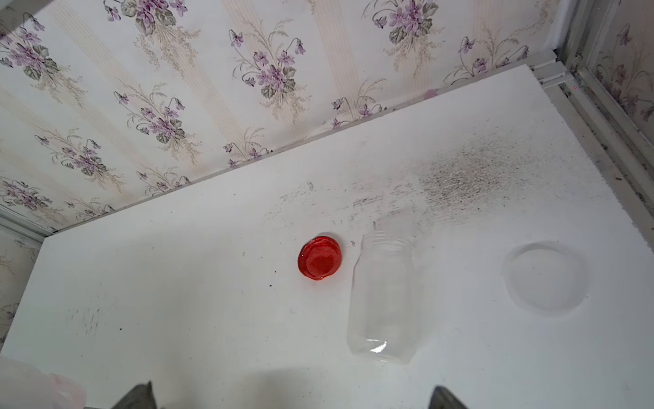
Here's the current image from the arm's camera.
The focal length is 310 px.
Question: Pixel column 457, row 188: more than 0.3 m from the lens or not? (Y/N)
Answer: Y

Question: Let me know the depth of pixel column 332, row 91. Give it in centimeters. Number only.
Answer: 56.1

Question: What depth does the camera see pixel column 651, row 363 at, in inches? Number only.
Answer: 12.1

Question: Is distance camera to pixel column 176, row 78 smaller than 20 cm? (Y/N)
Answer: N

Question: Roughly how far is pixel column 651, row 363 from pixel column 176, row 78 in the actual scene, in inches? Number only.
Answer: 26.1

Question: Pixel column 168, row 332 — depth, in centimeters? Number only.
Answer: 47.1

